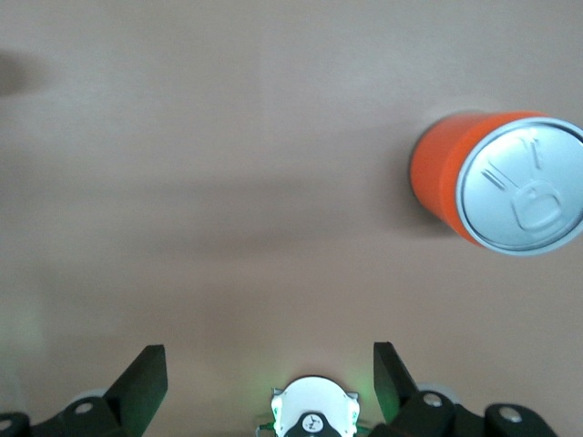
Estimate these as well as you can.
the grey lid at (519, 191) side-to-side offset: Right 27.9 cm
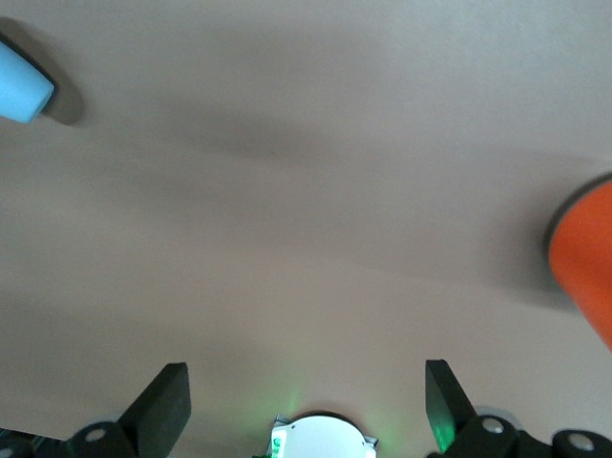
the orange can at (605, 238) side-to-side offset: Right 28.6 cm
